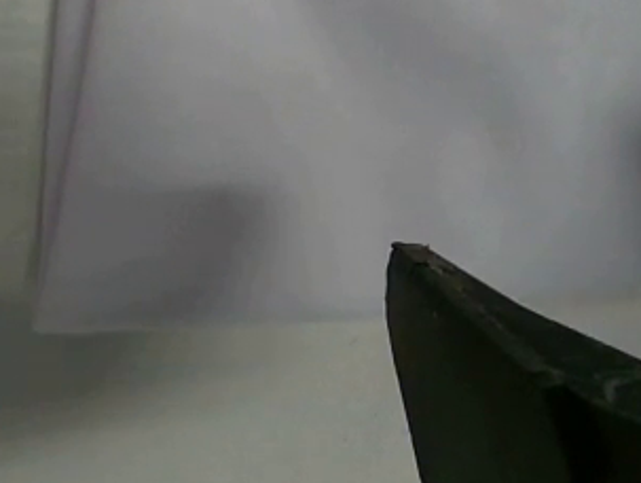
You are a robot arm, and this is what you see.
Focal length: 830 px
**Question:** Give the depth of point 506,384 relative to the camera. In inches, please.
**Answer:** 3.9 inches, roughly.

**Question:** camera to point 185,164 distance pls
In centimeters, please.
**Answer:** The camera is 19.1 centimeters from point 185,164.

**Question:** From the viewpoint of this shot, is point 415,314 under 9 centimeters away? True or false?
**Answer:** False

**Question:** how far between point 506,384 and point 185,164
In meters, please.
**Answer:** Just about 0.110 meters.

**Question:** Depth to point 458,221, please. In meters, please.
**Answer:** Depth: 0.243 meters.

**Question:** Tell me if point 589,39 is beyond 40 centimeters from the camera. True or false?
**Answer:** False

